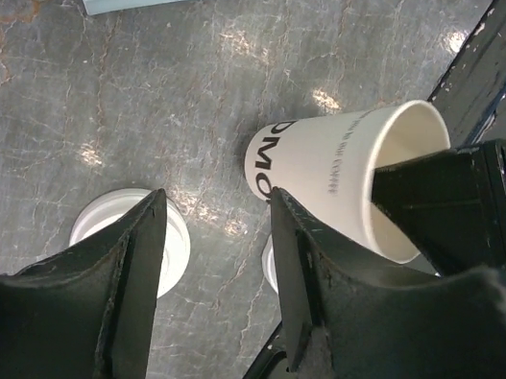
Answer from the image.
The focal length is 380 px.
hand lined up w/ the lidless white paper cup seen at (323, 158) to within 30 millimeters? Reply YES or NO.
NO.
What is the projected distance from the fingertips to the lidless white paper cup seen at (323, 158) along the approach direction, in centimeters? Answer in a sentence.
In the gripper's forward direction, the gap from the tips to the lidless white paper cup seen at (323, 158) measures 4.6 centimeters.
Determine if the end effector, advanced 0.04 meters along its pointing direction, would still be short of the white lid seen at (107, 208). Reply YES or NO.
YES.
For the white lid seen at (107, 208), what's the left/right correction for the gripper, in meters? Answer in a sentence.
The lateral offset of the white lid seen at (107, 208) from the gripper fingertips is 0.079 meters to the left.
